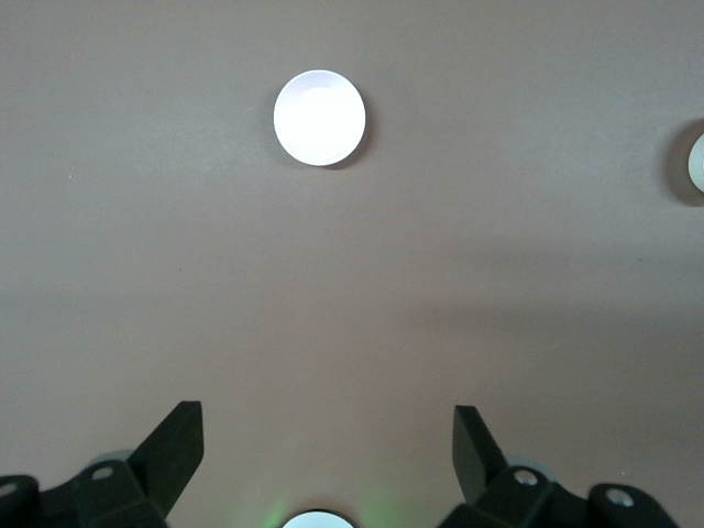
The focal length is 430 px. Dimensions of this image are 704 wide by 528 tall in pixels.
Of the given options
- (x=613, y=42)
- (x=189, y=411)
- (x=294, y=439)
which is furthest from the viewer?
(x=294, y=439)

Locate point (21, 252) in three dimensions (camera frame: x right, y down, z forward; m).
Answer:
(-0.504, -0.025, 0.637)

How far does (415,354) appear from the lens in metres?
0.638

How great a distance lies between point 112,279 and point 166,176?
179 millimetres

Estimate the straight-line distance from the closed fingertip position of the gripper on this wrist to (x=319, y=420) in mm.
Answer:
529

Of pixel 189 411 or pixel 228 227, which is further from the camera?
pixel 228 227

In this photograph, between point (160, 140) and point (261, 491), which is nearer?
point (160, 140)

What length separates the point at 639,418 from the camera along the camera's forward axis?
640 mm

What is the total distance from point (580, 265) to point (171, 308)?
1.988 ft

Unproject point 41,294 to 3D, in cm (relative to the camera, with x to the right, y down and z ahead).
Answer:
(-48.1, 3.9, 64.7)

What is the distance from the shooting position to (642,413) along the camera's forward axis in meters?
0.638

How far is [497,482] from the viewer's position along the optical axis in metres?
0.105

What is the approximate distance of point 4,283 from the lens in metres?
0.646

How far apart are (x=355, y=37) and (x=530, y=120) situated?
264 millimetres

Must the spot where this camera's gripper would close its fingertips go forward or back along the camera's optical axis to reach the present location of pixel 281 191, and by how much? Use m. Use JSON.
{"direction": "forward", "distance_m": 0.446}

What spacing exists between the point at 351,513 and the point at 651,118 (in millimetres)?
735

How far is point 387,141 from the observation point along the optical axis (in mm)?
594

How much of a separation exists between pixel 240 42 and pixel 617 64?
20.07 inches

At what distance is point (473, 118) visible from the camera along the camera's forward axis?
1.914ft

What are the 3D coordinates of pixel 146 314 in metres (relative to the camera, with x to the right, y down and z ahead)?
(-0.317, 0.069, 0.645)

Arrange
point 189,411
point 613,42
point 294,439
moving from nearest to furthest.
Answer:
point 189,411 < point 613,42 < point 294,439

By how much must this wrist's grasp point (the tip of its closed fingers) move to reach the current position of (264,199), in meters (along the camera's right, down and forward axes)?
(-0.120, -0.161, 0.448)

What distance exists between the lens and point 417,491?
0.674 metres

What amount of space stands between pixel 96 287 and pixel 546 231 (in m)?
0.670

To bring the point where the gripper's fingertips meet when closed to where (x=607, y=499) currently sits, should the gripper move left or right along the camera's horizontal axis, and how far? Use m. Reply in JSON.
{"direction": "right", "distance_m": 0.067}

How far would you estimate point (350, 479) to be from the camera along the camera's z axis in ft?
2.216

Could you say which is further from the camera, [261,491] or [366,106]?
[261,491]
